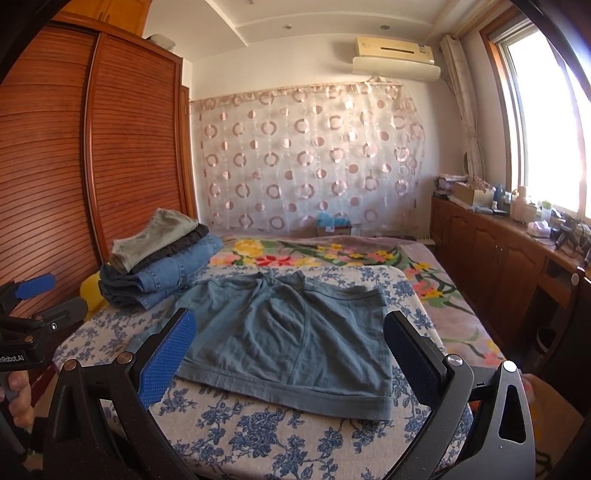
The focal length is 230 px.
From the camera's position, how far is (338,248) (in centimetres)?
140.0

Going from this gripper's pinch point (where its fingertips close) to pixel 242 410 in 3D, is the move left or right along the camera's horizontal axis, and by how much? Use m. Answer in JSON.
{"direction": "left", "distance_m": 0.054}

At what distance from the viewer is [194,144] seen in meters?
2.146

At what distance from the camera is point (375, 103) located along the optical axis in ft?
5.642

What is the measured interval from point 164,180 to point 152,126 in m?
0.341

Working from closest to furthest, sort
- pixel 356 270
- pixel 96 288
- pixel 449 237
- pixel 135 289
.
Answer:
pixel 135 289, pixel 356 270, pixel 96 288, pixel 449 237

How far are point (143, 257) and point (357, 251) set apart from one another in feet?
3.897

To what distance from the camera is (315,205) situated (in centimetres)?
217.0

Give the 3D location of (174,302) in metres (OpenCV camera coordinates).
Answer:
(-0.226, 0.115, 0.400)

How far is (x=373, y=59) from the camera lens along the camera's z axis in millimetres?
1382

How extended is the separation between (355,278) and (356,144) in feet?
5.899

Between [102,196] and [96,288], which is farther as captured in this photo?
[102,196]

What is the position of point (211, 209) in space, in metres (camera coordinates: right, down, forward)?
(-0.837, -0.386, 2.358)

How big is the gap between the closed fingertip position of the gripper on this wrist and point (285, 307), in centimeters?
27.5

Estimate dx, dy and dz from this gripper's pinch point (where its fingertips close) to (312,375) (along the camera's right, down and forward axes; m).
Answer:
(0.028, 0.126, 0.121)

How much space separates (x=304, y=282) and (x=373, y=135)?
1.914m

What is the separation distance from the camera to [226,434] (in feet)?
0.567

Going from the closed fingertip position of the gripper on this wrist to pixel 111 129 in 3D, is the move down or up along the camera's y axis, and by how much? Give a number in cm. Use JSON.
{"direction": "up", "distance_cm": 56.9}

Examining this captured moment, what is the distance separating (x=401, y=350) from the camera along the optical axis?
3.22 inches

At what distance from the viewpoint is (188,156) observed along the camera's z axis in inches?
82.55

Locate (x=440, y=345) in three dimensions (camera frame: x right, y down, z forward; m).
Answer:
(0.224, 0.150, 0.260)

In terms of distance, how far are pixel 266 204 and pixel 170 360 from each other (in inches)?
87.24

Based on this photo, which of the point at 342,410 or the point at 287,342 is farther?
the point at 287,342

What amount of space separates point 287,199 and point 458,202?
157.3cm

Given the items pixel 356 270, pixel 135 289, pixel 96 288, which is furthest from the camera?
pixel 96 288

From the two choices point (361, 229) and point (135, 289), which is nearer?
point (135, 289)

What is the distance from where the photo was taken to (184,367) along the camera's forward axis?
25.9 cm
